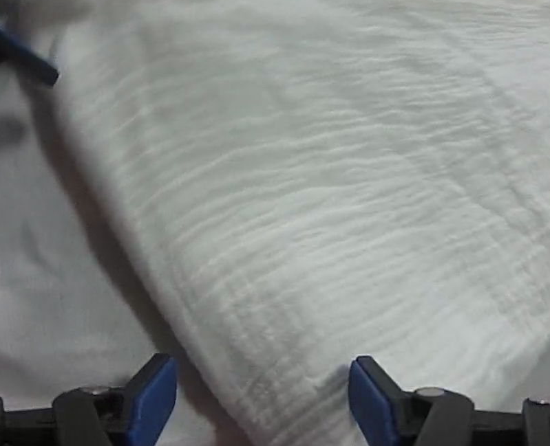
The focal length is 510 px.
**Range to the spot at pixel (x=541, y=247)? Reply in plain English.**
The camera is separated from the spot at pixel (x=541, y=247) by 22.0 cm.

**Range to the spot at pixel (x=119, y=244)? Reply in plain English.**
The camera is separated from the spot at pixel (x=119, y=244) by 15.9 cm.

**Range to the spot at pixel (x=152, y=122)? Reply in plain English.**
The camera is separated from the spot at pixel (x=152, y=122) by 16.9 cm.

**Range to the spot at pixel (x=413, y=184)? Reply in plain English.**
The camera is separated from the spot at pixel (x=413, y=184) by 19.3 cm.

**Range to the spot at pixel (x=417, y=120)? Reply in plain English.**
The camera is separated from the spot at pixel (x=417, y=120) by 20.8 cm.

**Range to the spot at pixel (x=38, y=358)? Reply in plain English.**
The camera is separated from the spot at pixel (x=38, y=358) by 14.5 cm.

